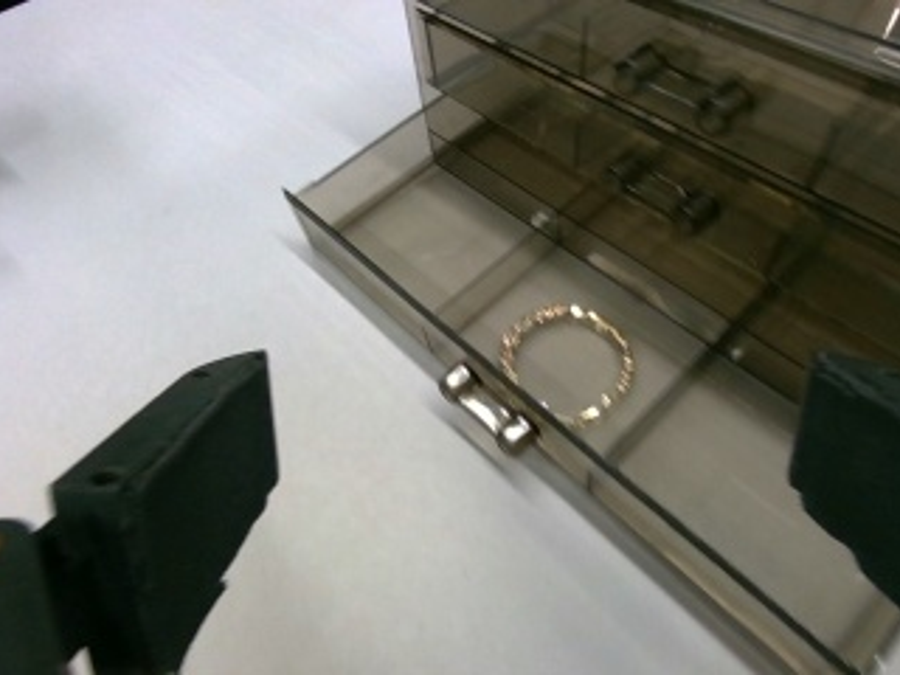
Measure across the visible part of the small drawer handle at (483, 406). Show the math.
Physical size ≈ 3.2 cm
Opposite edges: (449, 375), (528, 446)
Size in the image = √((528 - 449)² + (446 - 375)²) = 106 px
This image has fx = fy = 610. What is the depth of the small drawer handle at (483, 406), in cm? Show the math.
Distance = focal length · physical size / size in the image = 610 · 3.2 / 106 = 18.4 cm
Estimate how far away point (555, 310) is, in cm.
21.8
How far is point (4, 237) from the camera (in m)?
0.274
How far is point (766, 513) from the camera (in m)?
0.174
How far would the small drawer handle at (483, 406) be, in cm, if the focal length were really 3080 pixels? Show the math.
Distance = focal length · physical size / size in the image = 3080 · 3.2 / 106 = 93.0 cm
